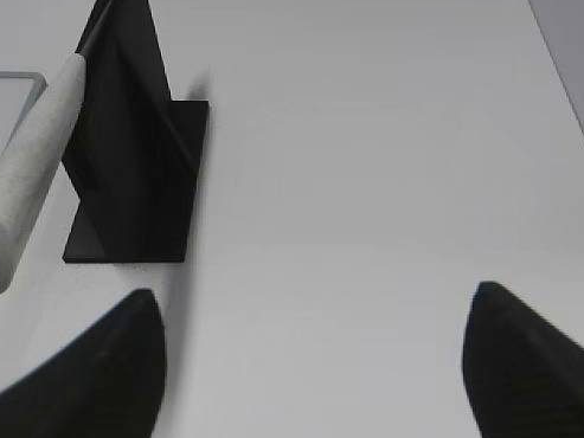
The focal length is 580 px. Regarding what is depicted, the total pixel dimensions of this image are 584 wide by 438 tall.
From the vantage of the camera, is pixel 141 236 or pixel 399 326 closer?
pixel 399 326

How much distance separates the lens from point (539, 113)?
1.531ft

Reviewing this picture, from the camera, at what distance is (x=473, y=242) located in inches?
15.39

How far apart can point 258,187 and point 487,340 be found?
32.6cm

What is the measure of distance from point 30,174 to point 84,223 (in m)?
0.16

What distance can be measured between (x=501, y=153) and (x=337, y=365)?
21.6 cm

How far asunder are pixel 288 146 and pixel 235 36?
14.6 centimetres

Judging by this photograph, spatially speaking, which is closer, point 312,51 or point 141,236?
point 141,236

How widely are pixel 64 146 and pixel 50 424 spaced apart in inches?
8.64

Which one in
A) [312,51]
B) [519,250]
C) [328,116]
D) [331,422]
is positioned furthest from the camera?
[312,51]

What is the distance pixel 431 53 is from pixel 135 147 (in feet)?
0.93

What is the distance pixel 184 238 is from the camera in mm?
393

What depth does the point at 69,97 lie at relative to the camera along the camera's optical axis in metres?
0.28

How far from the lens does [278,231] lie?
0.40 metres

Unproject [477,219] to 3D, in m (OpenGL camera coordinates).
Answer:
(0.131, 0.000, -0.402)

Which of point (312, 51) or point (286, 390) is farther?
point (312, 51)

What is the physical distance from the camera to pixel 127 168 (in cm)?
35.6

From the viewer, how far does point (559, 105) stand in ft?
1.55

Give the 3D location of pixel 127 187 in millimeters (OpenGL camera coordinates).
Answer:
(-99, 19, -358)

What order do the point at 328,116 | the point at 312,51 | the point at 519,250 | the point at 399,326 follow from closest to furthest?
the point at 399,326
the point at 519,250
the point at 328,116
the point at 312,51

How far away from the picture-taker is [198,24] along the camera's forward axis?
541 mm

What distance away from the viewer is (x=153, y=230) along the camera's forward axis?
396mm

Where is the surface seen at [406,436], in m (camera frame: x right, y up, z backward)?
(0.062, -0.118, -0.315)
